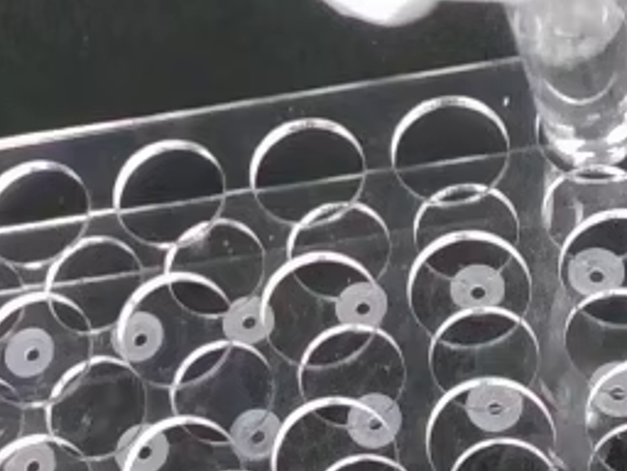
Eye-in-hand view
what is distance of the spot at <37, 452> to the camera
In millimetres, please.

305

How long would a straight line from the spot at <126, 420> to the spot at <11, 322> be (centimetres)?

3.4

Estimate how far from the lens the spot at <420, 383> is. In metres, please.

0.297

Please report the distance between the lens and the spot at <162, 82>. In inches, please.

13.2

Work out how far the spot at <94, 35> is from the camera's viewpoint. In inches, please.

13.4

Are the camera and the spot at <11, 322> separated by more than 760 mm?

nope

